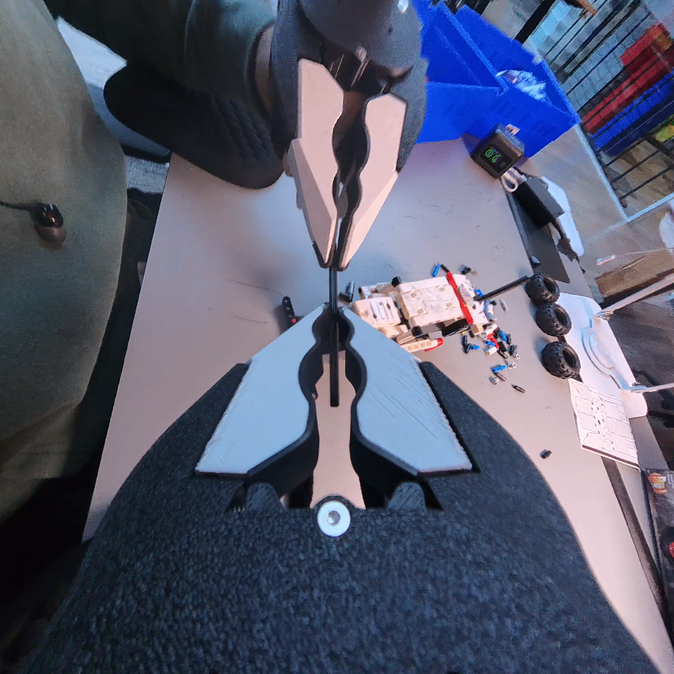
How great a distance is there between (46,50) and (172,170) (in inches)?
4.89

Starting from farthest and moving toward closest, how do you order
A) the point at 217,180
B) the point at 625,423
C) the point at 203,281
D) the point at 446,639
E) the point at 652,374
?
the point at 652,374 → the point at 625,423 → the point at 217,180 → the point at 203,281 → the point at 446,639

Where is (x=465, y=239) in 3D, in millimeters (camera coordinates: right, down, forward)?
(210, -159, 462)

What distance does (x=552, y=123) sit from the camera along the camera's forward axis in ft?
2.074

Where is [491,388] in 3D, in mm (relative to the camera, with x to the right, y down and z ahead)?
(199, 66, 363)

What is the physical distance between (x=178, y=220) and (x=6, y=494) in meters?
0.235

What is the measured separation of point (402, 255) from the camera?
15.26 inches

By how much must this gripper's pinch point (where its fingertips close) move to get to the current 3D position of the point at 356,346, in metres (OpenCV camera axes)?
(0.007, 0.018, -0.048)

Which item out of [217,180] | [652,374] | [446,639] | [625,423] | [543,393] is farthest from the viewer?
[652,374]

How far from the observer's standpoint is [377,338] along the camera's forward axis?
109mm

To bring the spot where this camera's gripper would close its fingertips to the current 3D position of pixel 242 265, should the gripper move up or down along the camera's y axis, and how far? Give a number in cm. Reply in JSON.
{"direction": "up", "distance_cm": 5.8}

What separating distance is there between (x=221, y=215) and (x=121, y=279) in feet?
0.376

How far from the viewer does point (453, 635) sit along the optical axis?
0.129 feet

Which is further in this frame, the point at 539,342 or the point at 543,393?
the point at 539,342

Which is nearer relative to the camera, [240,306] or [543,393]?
[240,306]

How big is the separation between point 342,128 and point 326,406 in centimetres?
21.8

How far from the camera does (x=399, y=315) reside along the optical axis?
0.831 feet

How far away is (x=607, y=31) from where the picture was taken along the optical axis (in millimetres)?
3672

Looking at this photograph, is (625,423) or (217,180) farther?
(625,423)

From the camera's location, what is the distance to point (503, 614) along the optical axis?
0.135ft

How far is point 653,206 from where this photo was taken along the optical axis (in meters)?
2.919

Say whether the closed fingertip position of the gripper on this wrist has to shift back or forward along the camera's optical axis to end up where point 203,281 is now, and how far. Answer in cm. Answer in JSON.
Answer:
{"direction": "forward", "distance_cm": 10.9}

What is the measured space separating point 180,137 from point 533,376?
0.525 meters

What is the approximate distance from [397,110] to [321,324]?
13.9cm

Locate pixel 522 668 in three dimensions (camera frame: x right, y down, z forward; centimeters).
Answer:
(2.4, 4.3, 3.7)

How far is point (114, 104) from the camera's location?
280 millimetres

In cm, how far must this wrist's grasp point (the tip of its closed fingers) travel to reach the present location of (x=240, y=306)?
14.7
